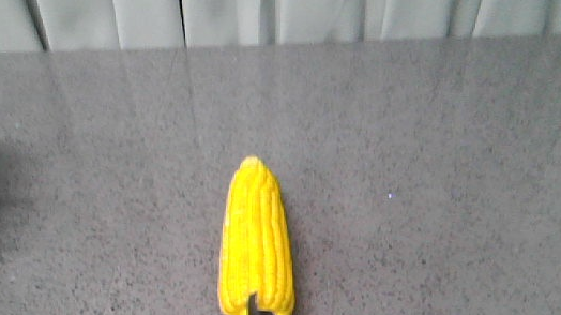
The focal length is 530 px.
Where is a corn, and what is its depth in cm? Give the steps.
Position in the image: (255, 265)
Endpoints: (222, 243), (288, 243)
Size in pixels = 288 − 222 = 66 px
Physical size ≈ 4.8 cm
Distance from the camera = focal length × physical size ÷ size in pixels = 530 × 4.8 ÷ 66 = 38.5 cm
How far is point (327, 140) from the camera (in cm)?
53.9
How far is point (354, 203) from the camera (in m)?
0.463
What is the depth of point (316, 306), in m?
0.380
